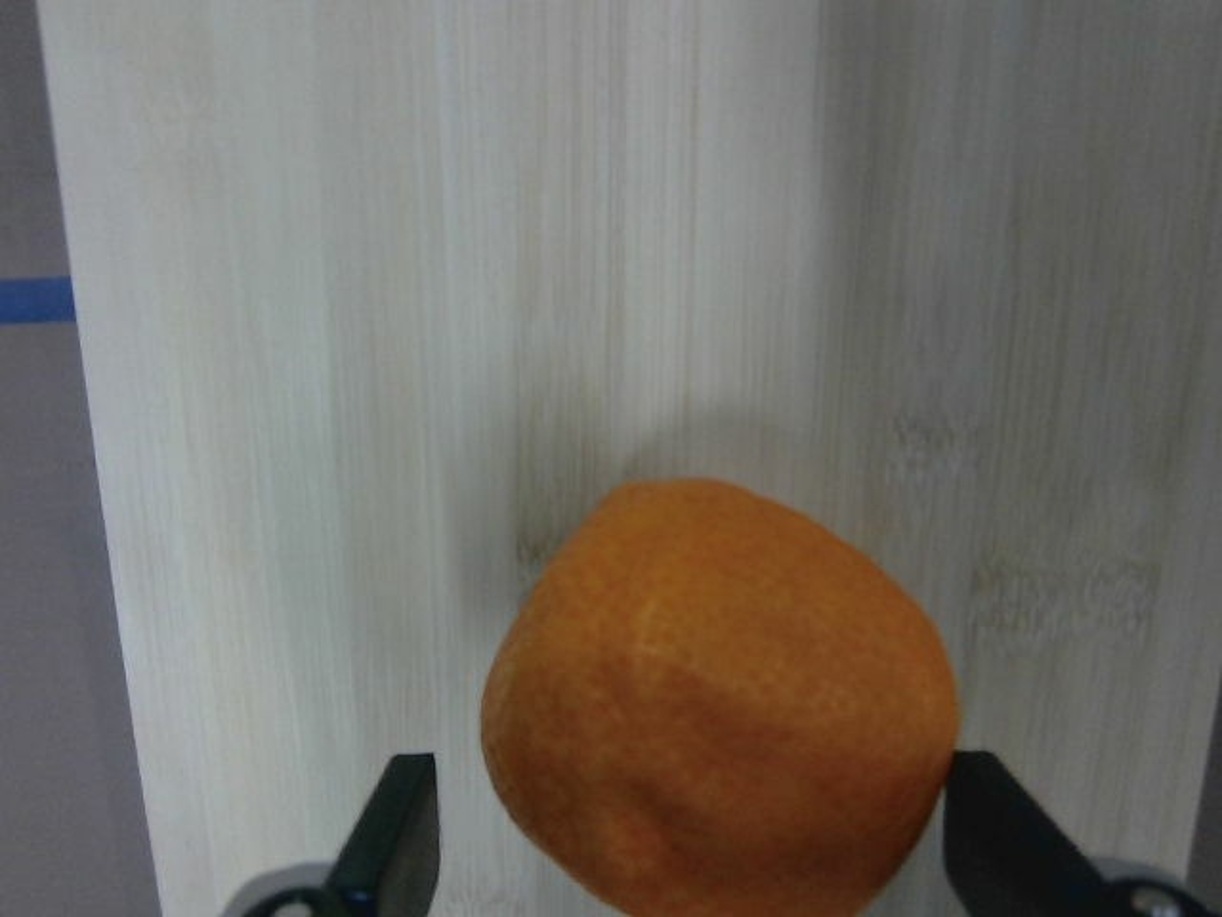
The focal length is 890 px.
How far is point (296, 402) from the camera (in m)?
0.17
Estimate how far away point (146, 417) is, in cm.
17.8
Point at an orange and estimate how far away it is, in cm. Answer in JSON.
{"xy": [718, 725], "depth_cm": 12.0}
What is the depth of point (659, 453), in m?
0.17
